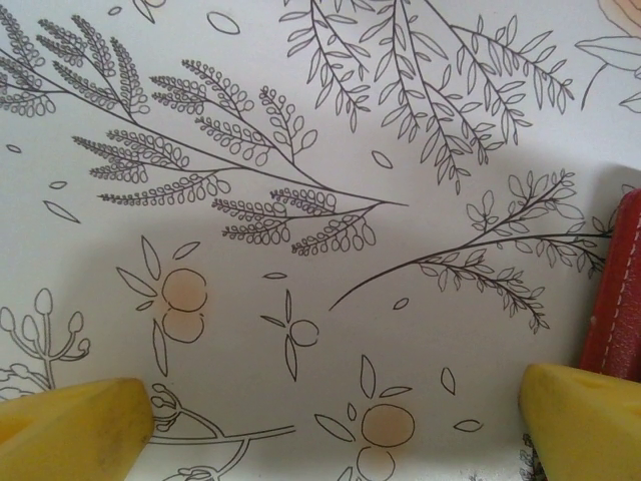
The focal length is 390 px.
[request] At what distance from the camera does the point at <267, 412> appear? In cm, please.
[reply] 9.3 cm.
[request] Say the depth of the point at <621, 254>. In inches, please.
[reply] 3.5 in.
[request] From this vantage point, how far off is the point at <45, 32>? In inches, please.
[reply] 3.4 in.
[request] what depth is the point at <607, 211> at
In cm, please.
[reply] 9.2 cm.
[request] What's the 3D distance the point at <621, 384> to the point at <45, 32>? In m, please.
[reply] 0.143 m.
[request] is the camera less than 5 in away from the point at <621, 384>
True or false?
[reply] True.
